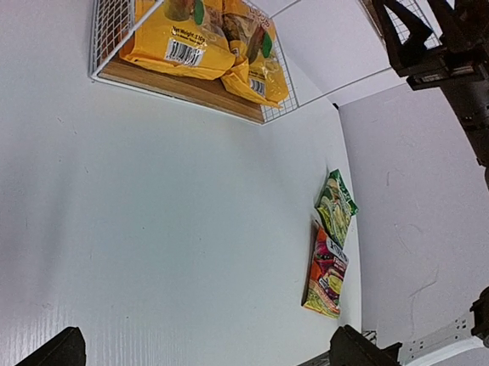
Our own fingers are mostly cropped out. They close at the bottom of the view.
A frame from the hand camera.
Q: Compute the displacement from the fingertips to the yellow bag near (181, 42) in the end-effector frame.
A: To get to the yellow bag near (181, 42): 0.028 m to the left, 0.119 m up and 0.246 m forward.
